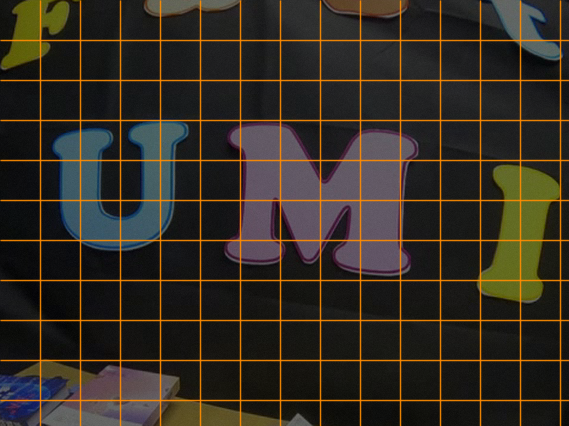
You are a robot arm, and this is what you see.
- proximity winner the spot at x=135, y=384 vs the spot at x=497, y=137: spot at x=135, y=384
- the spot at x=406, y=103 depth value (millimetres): 709
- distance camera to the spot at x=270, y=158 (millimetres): 743
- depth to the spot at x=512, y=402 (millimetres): 654
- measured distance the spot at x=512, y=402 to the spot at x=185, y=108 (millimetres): 982
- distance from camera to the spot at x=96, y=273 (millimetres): 810
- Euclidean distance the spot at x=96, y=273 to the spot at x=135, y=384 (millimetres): 340
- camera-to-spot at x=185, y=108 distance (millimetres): 772
